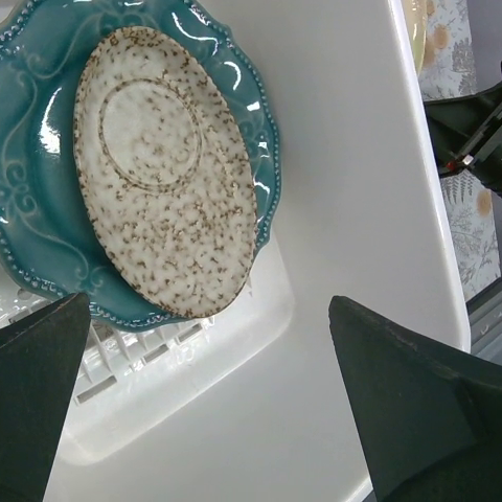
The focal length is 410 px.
Tell me which way, left or right, the TCP should go for the cream plate @ <163, 167>.

left

How far apart sideways are the gripper tips and the glossy leaf-sprig plate @ <15, 99>, and in what direction? Give it in inches. Just the number. Count right as positive.

-3.9

How far is the cream plate @ <163, 167> in front of your fingers, counting only the direction they point? Give it in inches. Just the number.

4.6

How far forward along the gripper's pointing direction does the glossy leaf-sprig plate @ <15, 99> sit relative to the gripper's fingertips? Give it in inches. Just the number.

4.3

